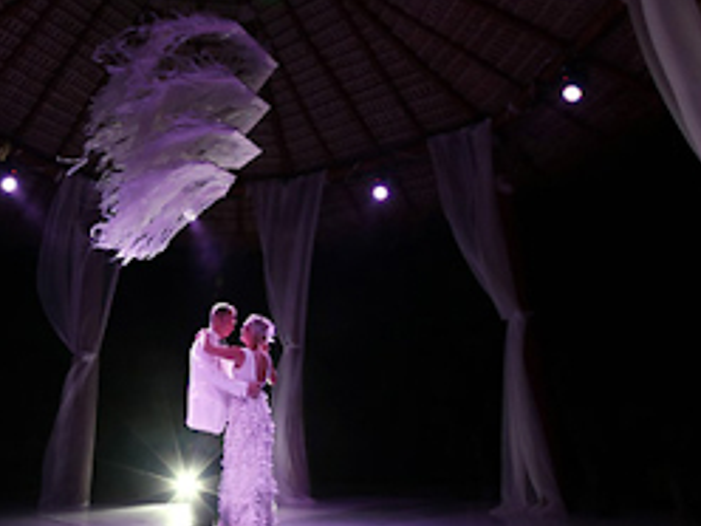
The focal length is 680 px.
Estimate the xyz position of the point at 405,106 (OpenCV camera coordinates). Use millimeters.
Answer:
(459, -1439, 6363)

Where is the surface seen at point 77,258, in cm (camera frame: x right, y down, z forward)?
(-257, -3, 608)

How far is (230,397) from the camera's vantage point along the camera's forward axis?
162 inches

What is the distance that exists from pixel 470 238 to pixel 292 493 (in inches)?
111

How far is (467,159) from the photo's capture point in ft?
21.3

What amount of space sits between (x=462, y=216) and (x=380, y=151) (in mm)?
1066

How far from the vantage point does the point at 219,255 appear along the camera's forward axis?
8943mm

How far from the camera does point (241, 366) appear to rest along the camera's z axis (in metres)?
4.07

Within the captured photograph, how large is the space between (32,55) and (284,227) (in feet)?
9.73

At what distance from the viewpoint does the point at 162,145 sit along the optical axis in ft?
9.77

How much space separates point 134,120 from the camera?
3.05 m

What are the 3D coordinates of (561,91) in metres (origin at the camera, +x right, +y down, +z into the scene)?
(1.70, -1.44, 6.06)

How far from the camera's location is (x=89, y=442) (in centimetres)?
609

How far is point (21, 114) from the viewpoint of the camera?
573 cm

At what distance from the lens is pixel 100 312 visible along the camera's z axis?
630 cm

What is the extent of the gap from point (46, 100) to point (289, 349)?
3239 millimetres
